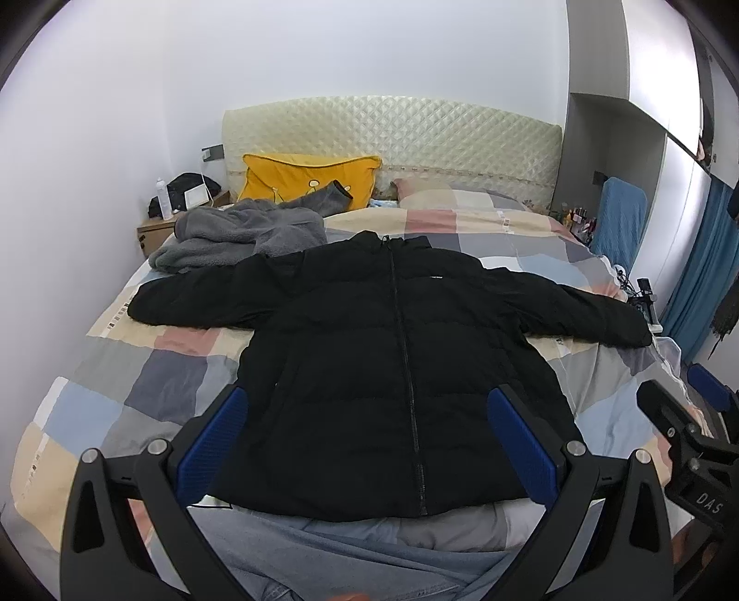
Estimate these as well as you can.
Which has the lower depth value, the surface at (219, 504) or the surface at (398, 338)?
The surface at (219, 504).
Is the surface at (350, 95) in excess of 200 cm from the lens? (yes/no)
No.
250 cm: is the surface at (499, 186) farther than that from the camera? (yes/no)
No.
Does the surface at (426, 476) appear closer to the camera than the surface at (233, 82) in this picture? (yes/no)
Yes.
